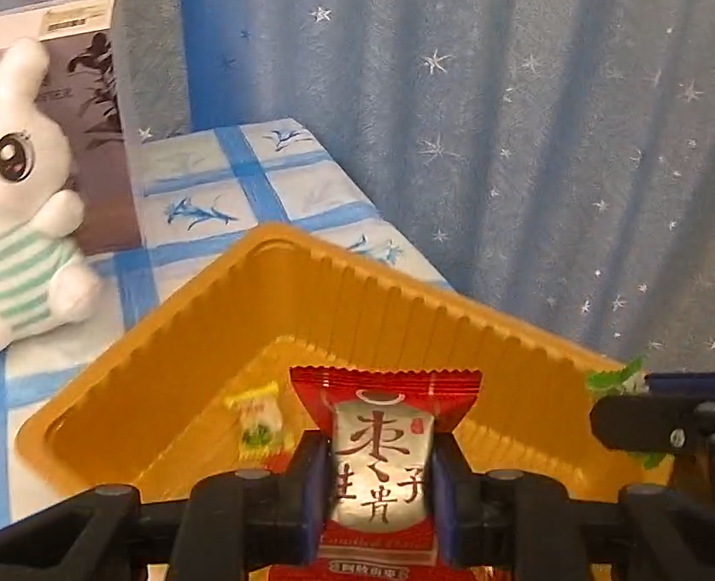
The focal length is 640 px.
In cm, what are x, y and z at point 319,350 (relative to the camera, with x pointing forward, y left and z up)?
(40.7, 2.5, -3.8)

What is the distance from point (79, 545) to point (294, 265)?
32.2 centimetres

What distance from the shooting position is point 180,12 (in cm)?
60.2

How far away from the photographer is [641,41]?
0.690 metres

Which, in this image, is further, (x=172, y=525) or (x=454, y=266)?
(x=454, y=266)

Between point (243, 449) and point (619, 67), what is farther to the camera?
point (619, 67)

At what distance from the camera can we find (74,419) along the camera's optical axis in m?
0.286

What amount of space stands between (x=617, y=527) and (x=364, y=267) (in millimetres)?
292

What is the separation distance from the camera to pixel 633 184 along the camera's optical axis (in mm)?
825

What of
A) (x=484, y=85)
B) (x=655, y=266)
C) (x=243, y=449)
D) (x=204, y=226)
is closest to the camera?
(x=243, y=449)

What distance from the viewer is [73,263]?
1.249 feet

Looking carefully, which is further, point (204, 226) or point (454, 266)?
point (454, 266)

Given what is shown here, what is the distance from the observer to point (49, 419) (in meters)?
0.276

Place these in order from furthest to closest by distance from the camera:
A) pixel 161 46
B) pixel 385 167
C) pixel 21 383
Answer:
pixel 385 167, pixel 161 46, pixel 21 383

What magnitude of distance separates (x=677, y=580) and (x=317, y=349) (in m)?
0.350

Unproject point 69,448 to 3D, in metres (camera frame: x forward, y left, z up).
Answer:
(0.285, 0.142, -0.077)

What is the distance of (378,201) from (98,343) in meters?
0.422

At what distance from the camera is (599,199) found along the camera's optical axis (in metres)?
0.839

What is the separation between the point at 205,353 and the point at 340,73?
412mm

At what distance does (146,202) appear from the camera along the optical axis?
1.785 feet

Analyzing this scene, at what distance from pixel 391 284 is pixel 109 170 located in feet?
0.771

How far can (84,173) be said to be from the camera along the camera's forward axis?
43.9 cm

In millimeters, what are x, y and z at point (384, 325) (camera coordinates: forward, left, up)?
(376, -16, -20)
